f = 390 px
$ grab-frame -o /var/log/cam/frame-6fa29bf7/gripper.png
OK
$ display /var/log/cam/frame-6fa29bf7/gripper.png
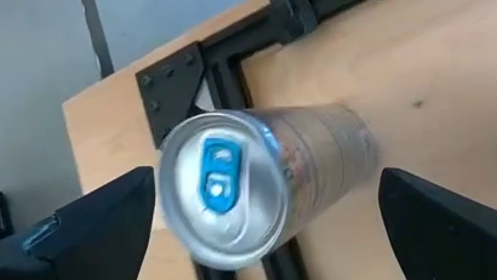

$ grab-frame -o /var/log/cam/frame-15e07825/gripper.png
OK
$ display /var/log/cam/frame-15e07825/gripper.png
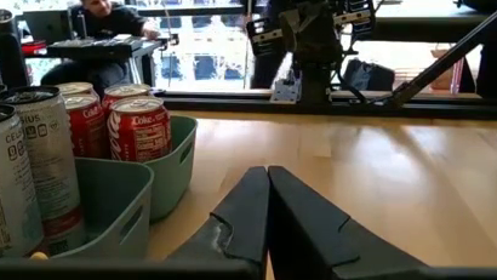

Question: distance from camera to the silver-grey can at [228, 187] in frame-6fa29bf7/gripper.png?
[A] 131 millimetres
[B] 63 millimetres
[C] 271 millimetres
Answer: A

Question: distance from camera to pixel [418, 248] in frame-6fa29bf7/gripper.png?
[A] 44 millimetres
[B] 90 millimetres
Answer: B

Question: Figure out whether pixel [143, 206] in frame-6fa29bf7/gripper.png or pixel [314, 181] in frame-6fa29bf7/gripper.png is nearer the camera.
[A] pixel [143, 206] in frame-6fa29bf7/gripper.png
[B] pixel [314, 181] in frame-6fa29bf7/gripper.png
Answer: A

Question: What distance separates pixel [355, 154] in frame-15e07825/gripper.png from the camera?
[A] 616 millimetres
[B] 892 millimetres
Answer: A

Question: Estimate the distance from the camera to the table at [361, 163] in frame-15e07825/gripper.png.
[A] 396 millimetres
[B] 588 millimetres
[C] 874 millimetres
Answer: B

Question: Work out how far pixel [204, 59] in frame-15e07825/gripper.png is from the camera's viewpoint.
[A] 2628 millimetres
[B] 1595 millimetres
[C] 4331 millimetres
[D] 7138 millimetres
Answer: A

